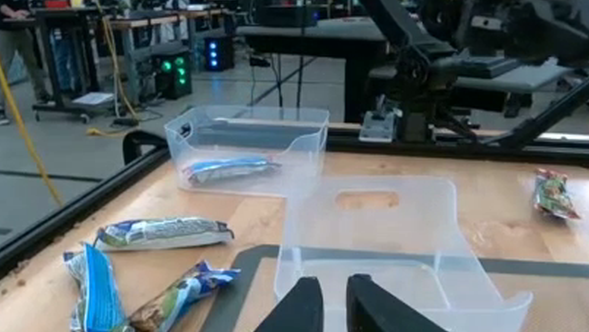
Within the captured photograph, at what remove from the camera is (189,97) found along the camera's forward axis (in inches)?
190.24

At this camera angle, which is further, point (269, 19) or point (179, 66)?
point (179, 66)

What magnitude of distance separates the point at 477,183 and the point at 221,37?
4.986 meters

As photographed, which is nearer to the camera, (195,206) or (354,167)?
(195,206)

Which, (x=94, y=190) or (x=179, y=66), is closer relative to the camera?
(x=94, y=190)

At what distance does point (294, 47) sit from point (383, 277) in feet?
3.148

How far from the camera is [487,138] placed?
736 millimetres

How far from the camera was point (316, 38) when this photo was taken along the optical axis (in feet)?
4.008

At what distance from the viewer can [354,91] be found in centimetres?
117.8

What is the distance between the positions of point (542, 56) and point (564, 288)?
23.5 cm

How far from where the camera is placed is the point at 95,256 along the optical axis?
392mm

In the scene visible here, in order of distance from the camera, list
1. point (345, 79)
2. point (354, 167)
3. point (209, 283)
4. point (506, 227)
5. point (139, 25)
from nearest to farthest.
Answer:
point (209, 283) → point (506, 227) → point (354, 167) → point (345, 79) → point (139, 25)

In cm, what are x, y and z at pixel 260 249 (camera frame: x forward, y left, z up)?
(46.3, 3.3, -8.3)

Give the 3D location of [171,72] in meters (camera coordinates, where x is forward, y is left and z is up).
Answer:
(4.745, 1.215, 0.915)

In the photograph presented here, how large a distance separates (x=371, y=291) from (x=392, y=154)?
2.159 feet

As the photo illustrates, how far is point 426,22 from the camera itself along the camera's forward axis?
2.193 feet

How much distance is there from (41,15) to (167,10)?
117.9 centimetres

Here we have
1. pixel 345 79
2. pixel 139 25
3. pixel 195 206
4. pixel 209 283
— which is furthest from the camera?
pixel 139 25

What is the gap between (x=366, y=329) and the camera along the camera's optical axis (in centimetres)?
8.5

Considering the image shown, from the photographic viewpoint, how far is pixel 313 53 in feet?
4.071

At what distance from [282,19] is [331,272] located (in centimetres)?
102.3

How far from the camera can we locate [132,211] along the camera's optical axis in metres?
0.549

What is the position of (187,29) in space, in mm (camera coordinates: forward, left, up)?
(4983, 1101, 1389)
